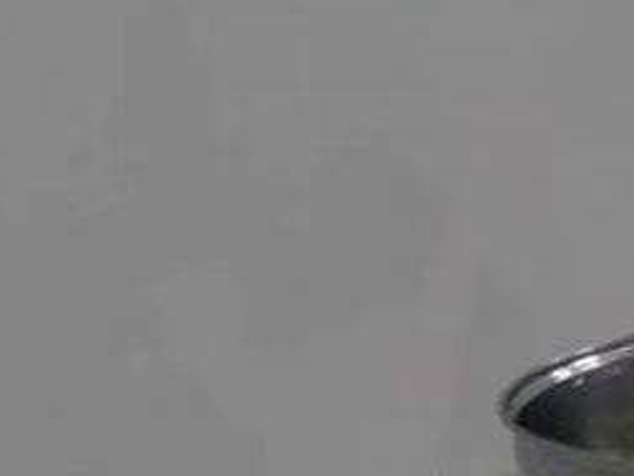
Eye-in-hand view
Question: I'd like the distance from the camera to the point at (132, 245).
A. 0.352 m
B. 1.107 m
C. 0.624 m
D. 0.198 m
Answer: C.

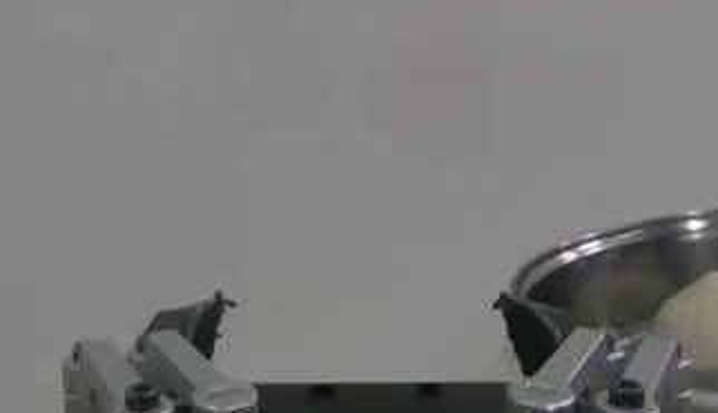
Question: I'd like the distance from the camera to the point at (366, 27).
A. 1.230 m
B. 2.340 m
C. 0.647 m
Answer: C.

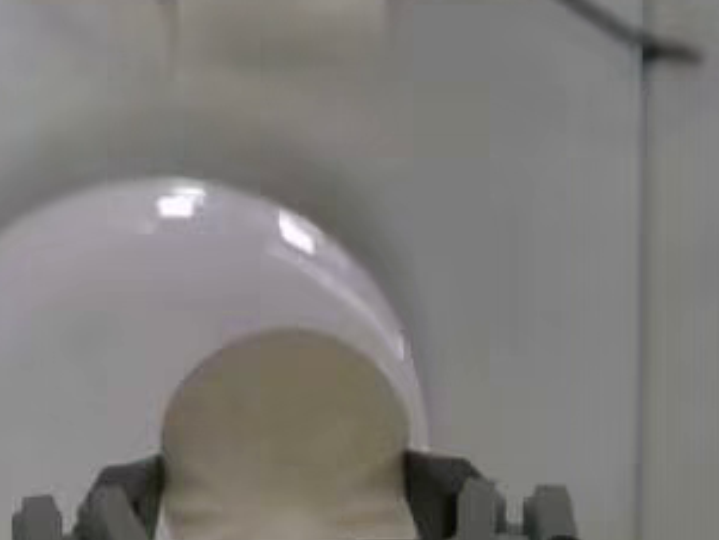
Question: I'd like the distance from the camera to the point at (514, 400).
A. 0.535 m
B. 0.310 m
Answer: A.

